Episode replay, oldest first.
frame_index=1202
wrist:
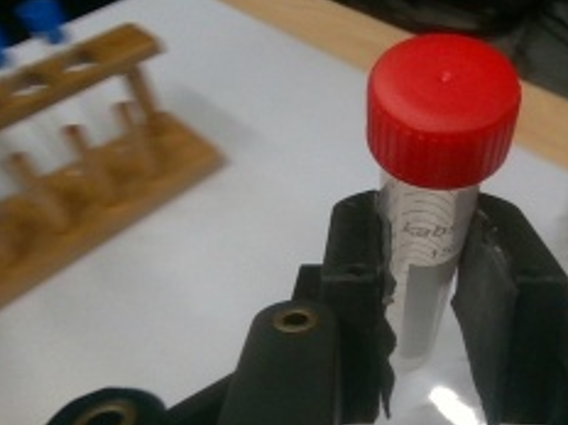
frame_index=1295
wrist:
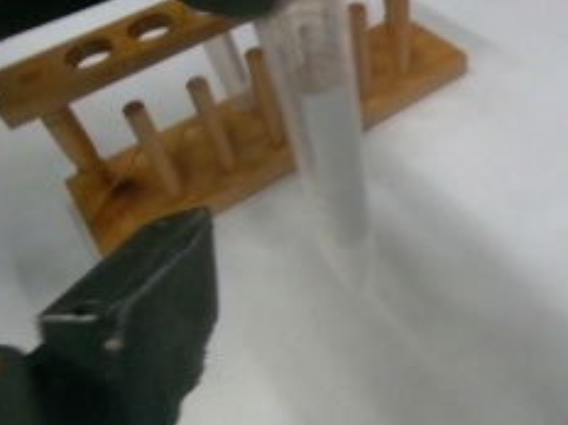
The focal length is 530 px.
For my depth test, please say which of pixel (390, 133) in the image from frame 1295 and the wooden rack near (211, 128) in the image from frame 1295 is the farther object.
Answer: pixel (390, 133) in the image from frame 1295
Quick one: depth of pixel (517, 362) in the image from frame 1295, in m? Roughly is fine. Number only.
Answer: 0.21
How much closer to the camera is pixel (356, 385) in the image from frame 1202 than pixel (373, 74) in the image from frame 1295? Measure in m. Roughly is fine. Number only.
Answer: 0.24
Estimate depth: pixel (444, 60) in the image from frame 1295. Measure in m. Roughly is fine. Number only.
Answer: 0.32
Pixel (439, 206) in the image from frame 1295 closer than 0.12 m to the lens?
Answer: No
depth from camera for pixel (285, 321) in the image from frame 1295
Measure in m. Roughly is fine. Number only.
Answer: 0.24
